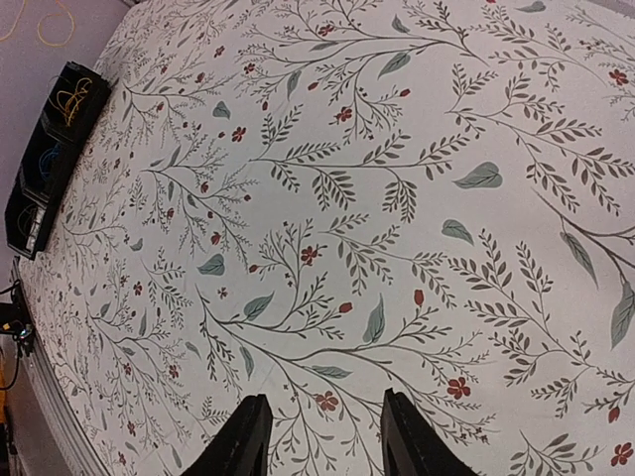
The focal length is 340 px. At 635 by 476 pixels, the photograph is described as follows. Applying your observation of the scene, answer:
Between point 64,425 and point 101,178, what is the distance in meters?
0.418

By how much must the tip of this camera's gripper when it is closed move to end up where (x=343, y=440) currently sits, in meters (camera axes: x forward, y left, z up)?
(0.113, -0.016, -0.091)

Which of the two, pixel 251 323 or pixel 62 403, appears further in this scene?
pixel 62 403

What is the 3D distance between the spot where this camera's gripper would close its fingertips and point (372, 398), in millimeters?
128

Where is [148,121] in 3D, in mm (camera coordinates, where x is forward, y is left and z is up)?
(396, 228, 153)

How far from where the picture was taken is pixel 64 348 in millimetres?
414

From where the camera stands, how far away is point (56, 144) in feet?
1.811

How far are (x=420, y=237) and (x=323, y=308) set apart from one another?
0.082 metres

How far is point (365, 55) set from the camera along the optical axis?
25.8 cm

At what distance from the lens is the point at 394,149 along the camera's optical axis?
232mm

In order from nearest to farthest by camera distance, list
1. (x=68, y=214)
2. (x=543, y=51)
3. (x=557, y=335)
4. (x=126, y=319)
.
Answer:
(x=557, y=335) → (x=543, y=51) → (x=126, y=319) → (x=68, y=214)

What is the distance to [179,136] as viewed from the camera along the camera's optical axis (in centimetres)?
35.2

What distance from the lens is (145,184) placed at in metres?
0.365

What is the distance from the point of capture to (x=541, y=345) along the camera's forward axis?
16.4cm

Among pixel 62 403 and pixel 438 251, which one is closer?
pixel 438 251

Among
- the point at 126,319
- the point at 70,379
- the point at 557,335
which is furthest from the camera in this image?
the point at 70,379

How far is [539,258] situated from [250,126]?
0.261 metres

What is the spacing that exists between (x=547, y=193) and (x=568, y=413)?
137mm

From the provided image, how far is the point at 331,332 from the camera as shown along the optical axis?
227mm

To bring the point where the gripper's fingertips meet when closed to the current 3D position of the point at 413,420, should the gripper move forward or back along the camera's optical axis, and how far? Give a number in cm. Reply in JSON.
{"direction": "back", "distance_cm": 2.0}

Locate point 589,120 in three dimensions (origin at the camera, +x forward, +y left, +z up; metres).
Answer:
(0.169, -0.183, 0.078)

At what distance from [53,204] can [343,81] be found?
0.564 m

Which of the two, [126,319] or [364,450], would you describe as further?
[126,319]

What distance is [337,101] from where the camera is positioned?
262 millimetres

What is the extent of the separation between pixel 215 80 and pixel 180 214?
0.515 ft

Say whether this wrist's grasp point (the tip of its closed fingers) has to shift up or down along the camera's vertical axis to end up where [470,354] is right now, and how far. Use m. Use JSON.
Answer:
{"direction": "down", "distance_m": 0.020}

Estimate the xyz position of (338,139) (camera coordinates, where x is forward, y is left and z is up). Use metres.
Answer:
(0.254, -0.015, 0.074)
